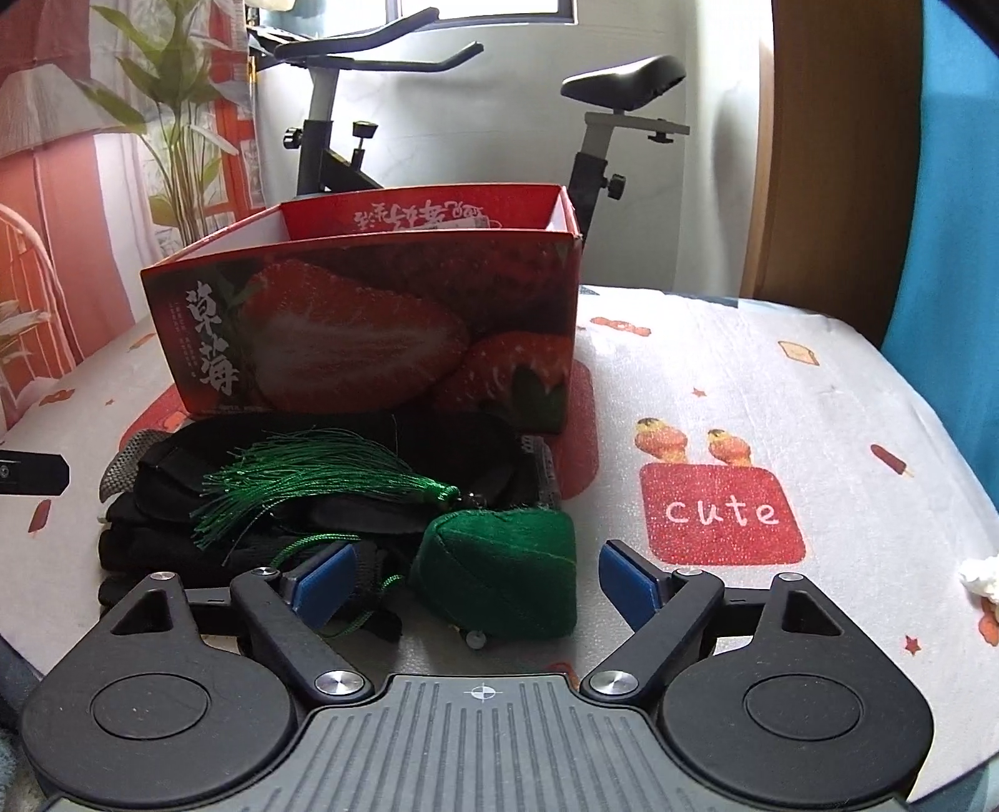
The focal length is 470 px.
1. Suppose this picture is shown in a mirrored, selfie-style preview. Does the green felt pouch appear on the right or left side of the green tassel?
left
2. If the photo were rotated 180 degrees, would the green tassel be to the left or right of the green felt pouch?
right
